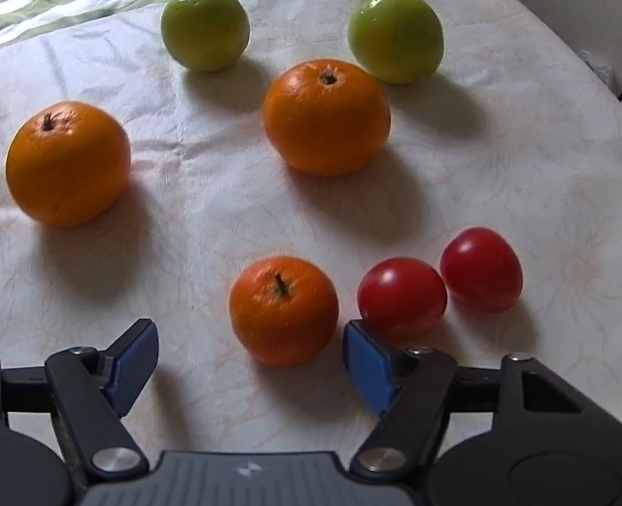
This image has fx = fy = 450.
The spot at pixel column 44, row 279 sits 7.1 inches from the camera.
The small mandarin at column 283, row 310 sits 5.8 inches from the camera.
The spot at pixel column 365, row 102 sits 7.3 inches from the camera.
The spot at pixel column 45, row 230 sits 7.6 inches from the camera.
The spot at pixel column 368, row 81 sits 7.5 inches from the camera.
